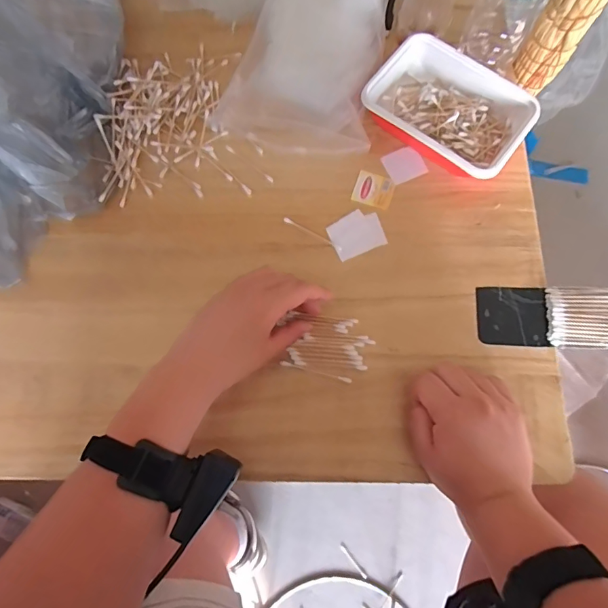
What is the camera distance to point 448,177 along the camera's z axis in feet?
1.587

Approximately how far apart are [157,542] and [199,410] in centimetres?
10.4

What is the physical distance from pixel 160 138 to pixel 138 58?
12.3cm

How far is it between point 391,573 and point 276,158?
0.784 metres

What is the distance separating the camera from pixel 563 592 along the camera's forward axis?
0.906 feet

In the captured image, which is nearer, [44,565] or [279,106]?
[44,565]

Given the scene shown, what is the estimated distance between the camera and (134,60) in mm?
537

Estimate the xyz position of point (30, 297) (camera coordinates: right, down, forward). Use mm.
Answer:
(-297, -7, 475)

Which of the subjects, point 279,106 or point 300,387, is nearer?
point 300,387

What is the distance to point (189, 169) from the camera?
1.639 feet

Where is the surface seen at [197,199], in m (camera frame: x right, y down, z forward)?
(-0.120, -0.118, 0.493)

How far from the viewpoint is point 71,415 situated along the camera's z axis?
42.7 centimetres

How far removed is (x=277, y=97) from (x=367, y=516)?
0.774 meters

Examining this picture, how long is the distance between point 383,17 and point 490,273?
31.3 centimetres

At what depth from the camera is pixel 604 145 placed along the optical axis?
1016 millimetres

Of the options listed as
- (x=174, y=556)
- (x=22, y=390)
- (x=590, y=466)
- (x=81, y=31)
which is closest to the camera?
(x=174, y=556)

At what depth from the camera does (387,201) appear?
0.482 m

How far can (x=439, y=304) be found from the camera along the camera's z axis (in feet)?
1.465

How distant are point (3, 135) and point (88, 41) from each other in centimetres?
16.4

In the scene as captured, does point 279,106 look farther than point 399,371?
Yes

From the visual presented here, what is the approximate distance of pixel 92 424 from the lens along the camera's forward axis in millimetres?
425

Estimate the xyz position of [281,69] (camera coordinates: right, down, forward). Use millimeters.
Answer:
(-26, -271, 505)

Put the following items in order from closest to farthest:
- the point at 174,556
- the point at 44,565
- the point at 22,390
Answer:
1. the point at 44,565
2. the point at 174,556
3. the point at 22,390
